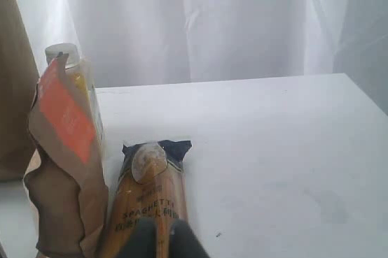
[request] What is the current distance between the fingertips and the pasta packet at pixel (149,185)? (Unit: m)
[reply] 0.26
